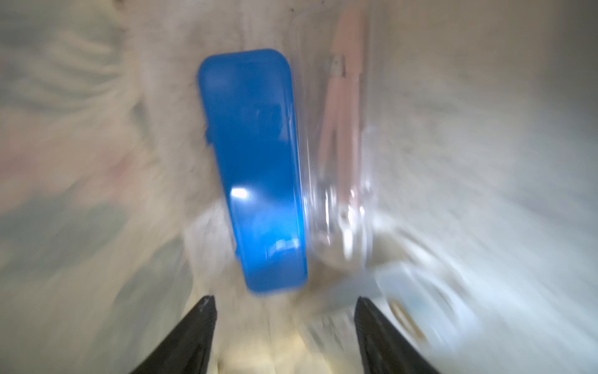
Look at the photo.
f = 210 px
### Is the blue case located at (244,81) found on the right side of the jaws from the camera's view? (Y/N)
N

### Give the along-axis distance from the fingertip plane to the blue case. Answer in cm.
6.7

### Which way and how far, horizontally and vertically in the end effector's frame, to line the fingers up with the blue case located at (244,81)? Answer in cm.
left 2.8 and up 8.5

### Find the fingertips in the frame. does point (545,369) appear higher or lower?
lower

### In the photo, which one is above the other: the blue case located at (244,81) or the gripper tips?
the blue case located at (244,81)

